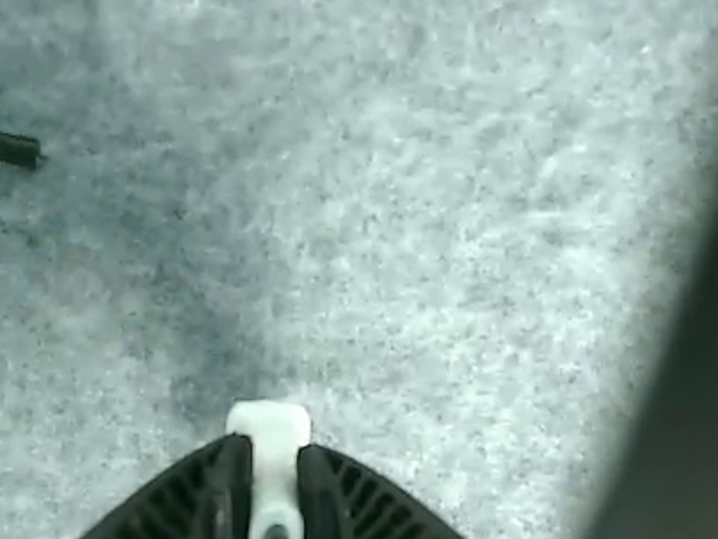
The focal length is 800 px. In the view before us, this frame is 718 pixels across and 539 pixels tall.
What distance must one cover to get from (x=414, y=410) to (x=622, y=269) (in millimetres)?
49

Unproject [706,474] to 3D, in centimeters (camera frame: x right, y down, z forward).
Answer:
(7.1, 4.2, 16.4)

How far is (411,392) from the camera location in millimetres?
160

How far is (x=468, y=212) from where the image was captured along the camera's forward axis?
0.512 ft

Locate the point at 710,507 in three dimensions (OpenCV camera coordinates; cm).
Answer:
(7.2, 4.9, 16.4)

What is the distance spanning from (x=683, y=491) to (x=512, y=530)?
3.5 cm

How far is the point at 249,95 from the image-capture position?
0.152 meters

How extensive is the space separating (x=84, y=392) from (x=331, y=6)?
8.8cm

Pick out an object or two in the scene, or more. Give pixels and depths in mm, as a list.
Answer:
- small white plug (271,443): 134 mm

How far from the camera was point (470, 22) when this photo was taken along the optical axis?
152 millimetres

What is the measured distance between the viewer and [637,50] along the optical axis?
0.154 metres

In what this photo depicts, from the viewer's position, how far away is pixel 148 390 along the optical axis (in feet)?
0.519

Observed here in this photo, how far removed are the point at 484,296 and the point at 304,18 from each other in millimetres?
63

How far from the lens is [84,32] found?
5.88 inches

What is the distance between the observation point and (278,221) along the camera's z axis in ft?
0.508
